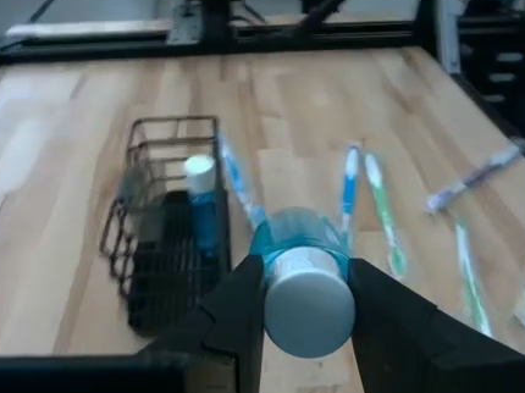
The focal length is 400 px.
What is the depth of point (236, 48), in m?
0.775
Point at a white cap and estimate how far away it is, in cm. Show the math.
Position in the image: (309, 300)
Edges: (310, 247), (310, 356)
Size in pixels = 356 - 247 = 109 px
Physical size ≈ 2.6 cm
Depth = focal length * physical size / size in pixels = 400 * 2.6 / 109 = 9.5 cm
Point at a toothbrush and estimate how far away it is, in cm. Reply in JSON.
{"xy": [396, 258], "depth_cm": 41.5}
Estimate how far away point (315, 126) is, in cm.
61.2
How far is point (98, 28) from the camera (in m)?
0.779
